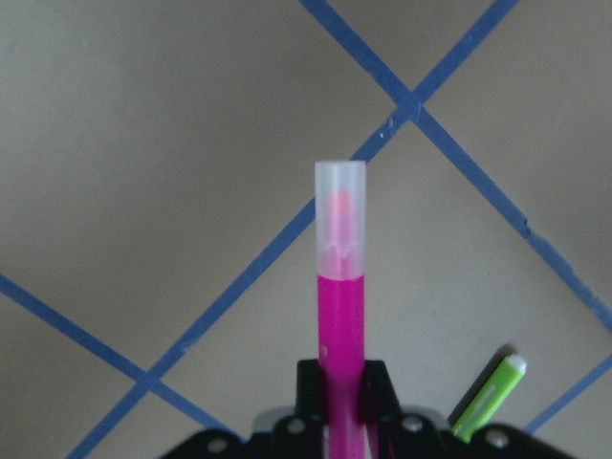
How far away from the viewer does the spot at (x=119, y=166) sit?
a: 0.028m b: 0.120m c: 0.250m d: 0.057m
c

So is the spot at (x=353, y=362) further from the camera than 0.1m, would you say?
a: Yes b: No
a

what is distance of the spot at (x=424, y=85) to the camera
a: 0.948m b: 0.127m c: 0.485m d: 0.248m
d

